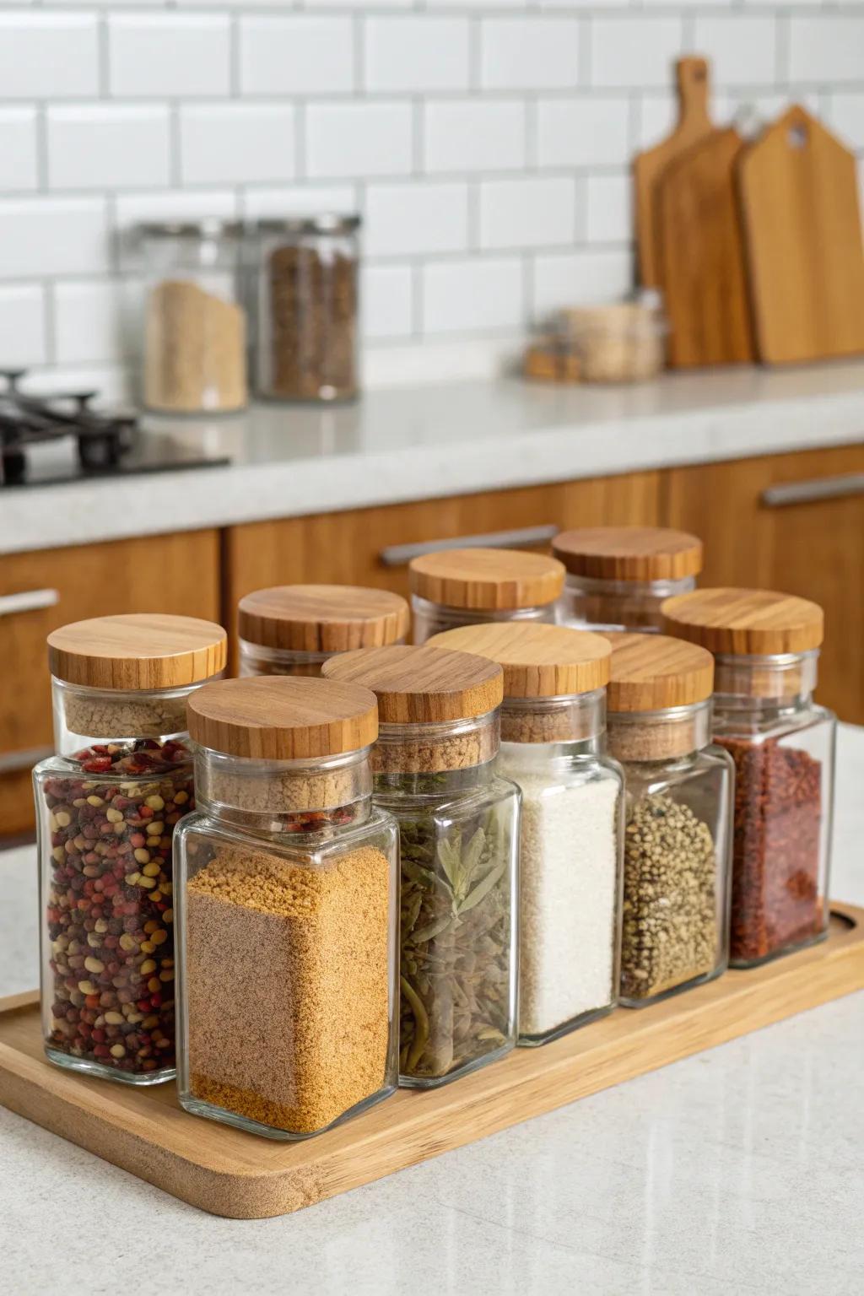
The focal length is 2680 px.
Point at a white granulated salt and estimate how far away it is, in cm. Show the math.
Position in the image: (566, 901)
Endpoints: (561, 1025), (571, 787)
Span in the image = √((571 - 561)² + (1025 - 787)²) = 238 px
Actual span ≈ 6.2 cm
Distance = focal length × actual span / span in the image = 2680 × 6.2 / 238 = 69.8 cm
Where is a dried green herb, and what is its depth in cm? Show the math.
Position in the image: (454, 941)
Endpoints: (445, 1073), (461, 822)
Span in the image = √((461 - 445)² + (1073 - 822)²) = 252 px
Actual span ≈ 6.3 cm
Distance = focal length × actual span / span in the image = 2680 × 6.3 / 252 = 67.0 cm
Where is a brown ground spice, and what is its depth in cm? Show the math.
Position in the image: (288, 984)
Endpoints: (285, 1129), (290, 862)
Span in the image = √((290 - 285)² + (1129 - 862)²) = 267 px
Actual span ≈ 6.3 cm
Distance = focal length × actual span / span in the image = 2680 × 6.3 / 267 = 63.2 cm
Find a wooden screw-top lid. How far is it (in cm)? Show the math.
Position in the image: (283, 717)
Endpoints: (188, 715), (377, 718)
Span in the image = √((377 - 188)² + (718 - 715)²) = 189 px
Actual span ≈ 4.5 cm
Distance = focal length × actual span / span in the image = 2680 × 4.5 / 189 = 63.8 cm
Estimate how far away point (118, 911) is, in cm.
66.0
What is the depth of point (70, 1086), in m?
0.671
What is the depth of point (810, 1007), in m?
0.751
